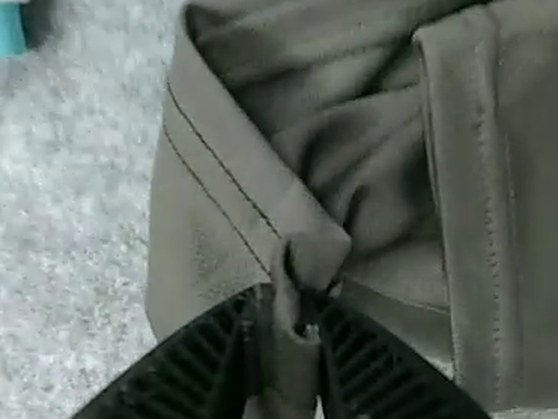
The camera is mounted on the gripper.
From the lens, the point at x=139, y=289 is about 20.1 cm away.
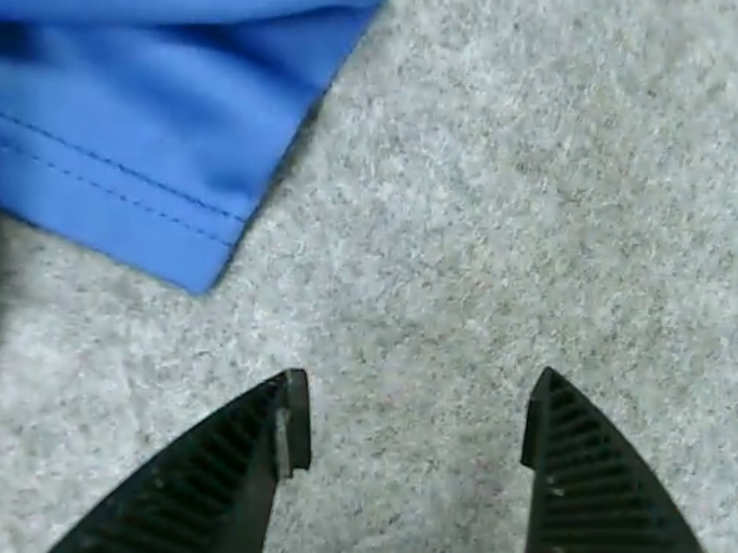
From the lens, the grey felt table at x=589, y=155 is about 15.5 cm away.
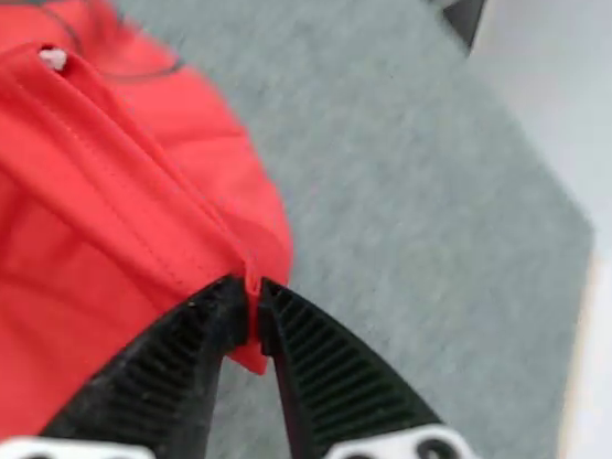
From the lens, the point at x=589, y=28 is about 70.6 cm away.
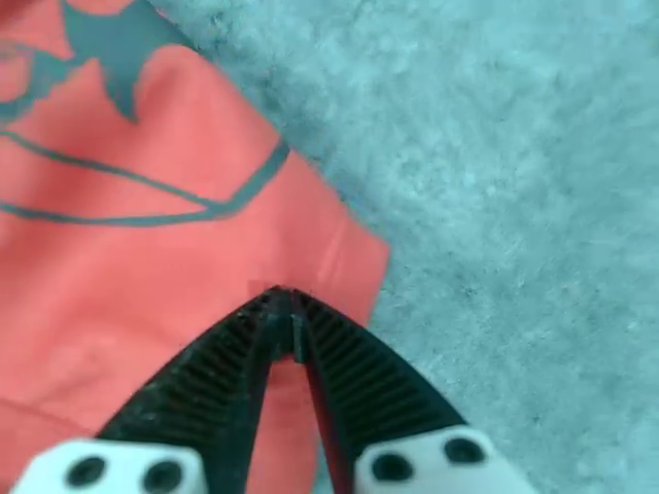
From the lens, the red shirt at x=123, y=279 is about 13.8 cm away.
